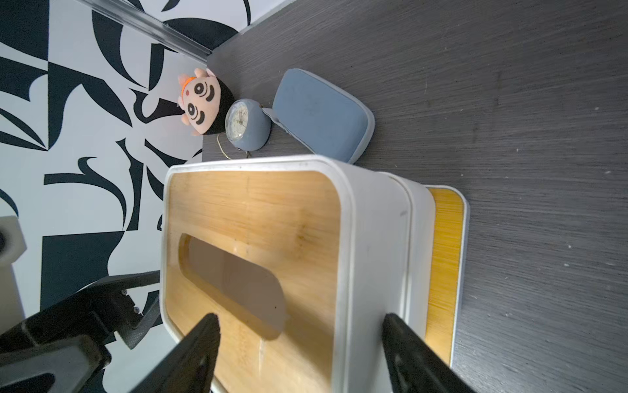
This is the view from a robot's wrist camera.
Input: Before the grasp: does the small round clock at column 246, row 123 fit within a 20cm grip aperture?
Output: yep
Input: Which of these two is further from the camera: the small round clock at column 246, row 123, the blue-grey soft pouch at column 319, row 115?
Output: The small round clock sits farther back.
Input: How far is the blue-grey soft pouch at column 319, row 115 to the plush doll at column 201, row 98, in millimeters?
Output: Looks like 273mm.
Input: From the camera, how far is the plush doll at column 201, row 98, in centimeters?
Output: Close to 43.5cm.
